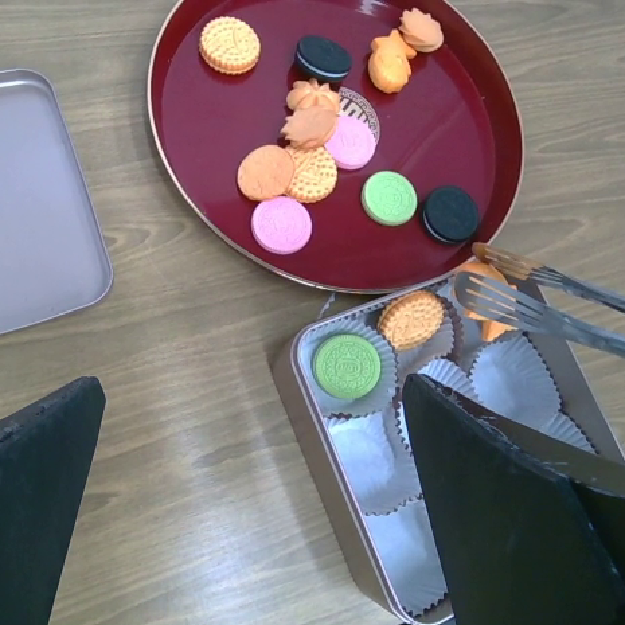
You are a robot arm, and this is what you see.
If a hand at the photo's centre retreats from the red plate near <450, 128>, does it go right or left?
left
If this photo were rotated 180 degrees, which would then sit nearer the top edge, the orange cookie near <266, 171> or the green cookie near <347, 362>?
the green cookie
